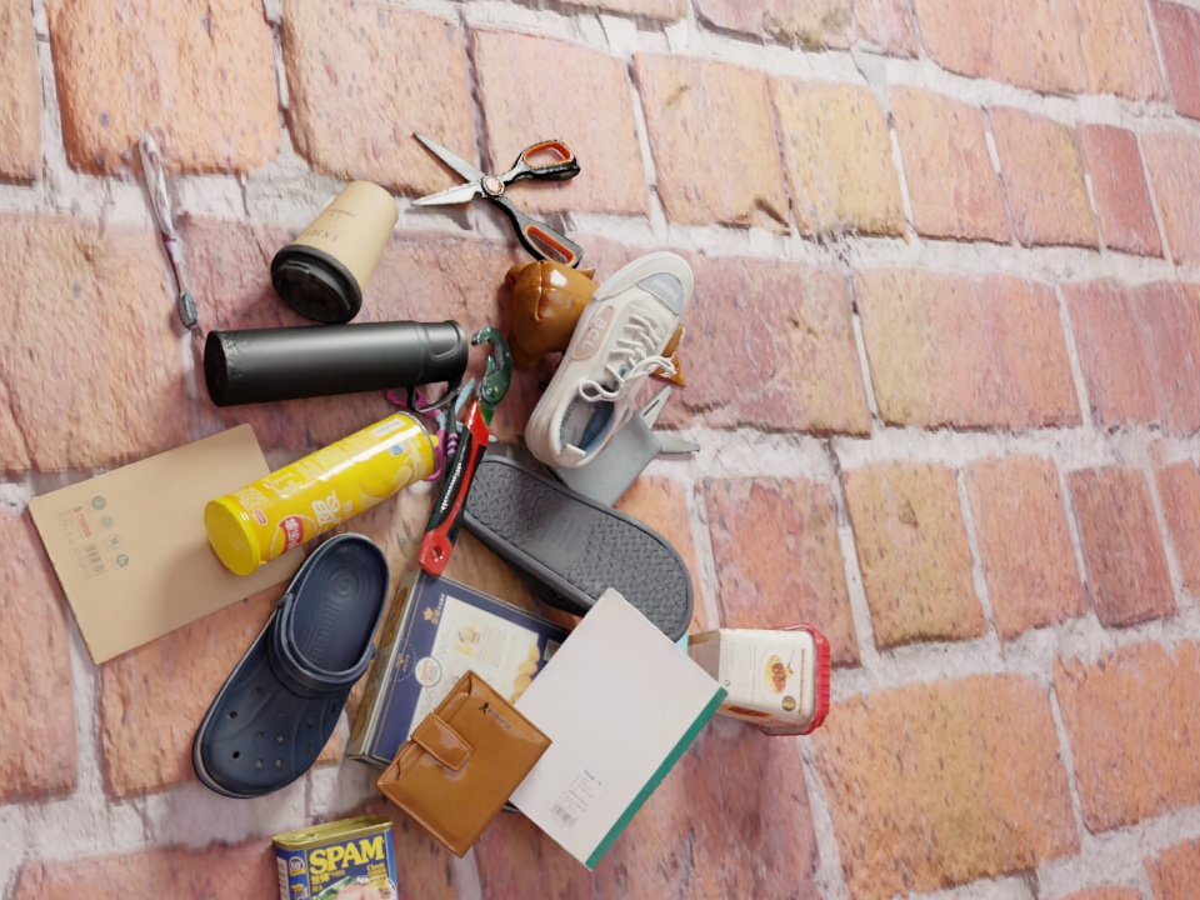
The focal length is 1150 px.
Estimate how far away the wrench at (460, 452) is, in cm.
111.2
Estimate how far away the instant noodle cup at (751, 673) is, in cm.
120.9
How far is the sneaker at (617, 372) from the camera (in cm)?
110.4
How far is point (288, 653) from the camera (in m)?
0.933
